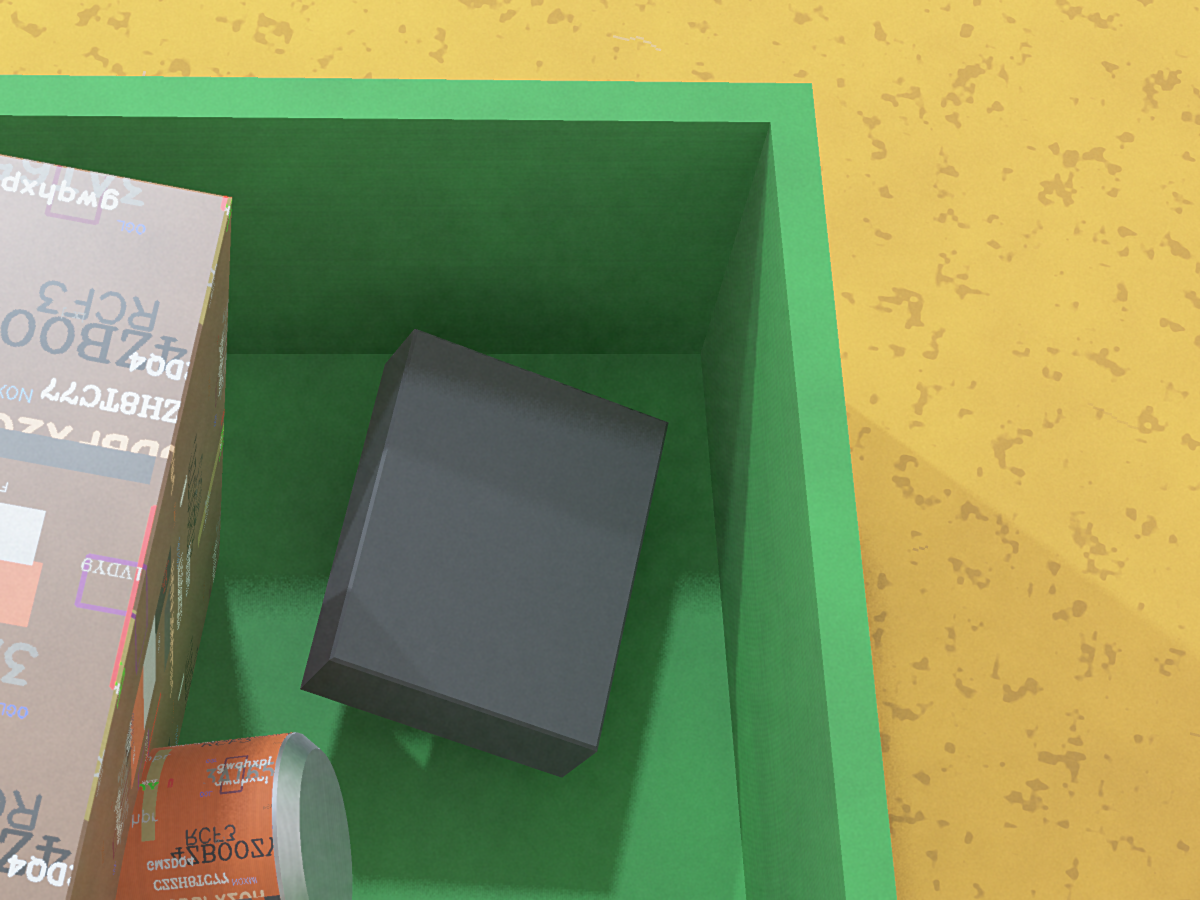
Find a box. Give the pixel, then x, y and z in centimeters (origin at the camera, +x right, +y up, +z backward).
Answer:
[487,556], at (-2.7, -2.6, -81.6)

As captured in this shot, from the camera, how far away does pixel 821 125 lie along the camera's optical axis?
94.4 cm

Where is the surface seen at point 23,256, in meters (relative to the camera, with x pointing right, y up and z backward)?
(-0.118, 0.039, -0.689)

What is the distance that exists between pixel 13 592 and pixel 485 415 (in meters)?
0.197

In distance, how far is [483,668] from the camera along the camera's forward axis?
0.805 m

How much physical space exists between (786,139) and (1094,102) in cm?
18.8

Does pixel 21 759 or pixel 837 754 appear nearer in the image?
pixel 21 759

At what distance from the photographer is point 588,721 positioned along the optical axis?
81.1 cm

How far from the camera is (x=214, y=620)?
0.853 metres

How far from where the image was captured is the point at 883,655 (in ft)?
2.865

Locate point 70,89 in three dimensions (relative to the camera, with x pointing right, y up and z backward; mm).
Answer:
(-122, 83, -781)

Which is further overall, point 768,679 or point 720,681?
point 720,681

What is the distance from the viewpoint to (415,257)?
847 millimetres

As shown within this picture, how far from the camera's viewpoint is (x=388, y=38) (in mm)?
940

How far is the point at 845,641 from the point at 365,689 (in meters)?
0.127

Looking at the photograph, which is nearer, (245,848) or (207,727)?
(245,848)

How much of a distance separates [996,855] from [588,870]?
104mm

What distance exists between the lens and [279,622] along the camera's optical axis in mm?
855
